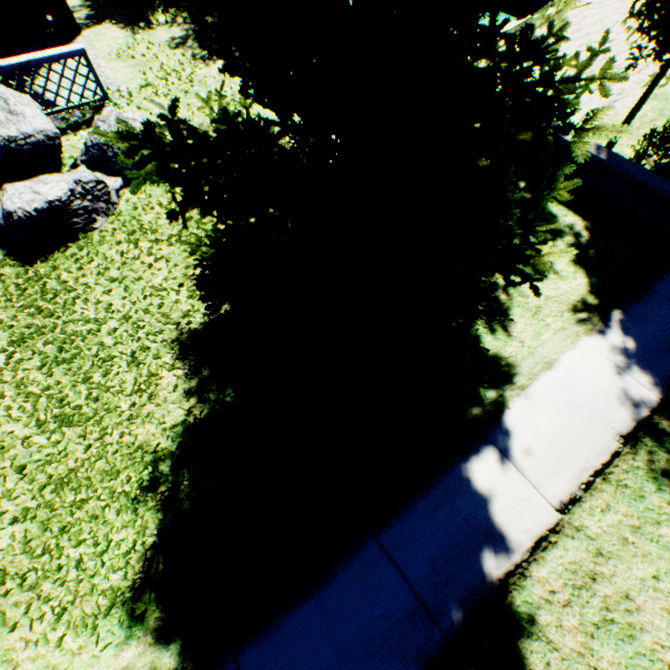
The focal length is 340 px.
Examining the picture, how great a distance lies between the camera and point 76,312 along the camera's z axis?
5.04m

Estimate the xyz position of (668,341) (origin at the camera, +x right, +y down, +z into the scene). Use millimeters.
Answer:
(4864, 99, 4887)

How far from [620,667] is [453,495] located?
75.3 inches

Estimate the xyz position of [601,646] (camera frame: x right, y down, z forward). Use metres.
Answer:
(2.50, 2.93, 3.15)

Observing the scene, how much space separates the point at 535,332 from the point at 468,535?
3066 millimetres

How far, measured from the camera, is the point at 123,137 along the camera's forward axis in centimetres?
218

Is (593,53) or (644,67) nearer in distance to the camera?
(593,53)

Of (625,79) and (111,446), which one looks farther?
(111,446)

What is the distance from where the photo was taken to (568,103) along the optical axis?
2547 mm

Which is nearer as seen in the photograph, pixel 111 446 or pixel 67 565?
pixel 67 565

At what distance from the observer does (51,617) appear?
10.6 ft

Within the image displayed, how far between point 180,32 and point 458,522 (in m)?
14.6

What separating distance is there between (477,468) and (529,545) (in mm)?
860

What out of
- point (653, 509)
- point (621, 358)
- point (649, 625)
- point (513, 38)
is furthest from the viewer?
point (621, 358)

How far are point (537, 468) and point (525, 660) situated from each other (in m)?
1.78

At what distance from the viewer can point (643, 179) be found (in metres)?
5.74

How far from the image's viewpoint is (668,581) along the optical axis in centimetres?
341

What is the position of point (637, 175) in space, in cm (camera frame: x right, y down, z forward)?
(522, -276, 579)

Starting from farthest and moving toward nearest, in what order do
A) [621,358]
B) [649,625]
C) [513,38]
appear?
[621,358], [649,625], [513,38]

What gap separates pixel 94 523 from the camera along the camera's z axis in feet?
11.8

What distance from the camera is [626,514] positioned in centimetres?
372

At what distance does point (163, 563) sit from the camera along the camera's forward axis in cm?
343

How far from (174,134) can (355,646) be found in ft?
15.0
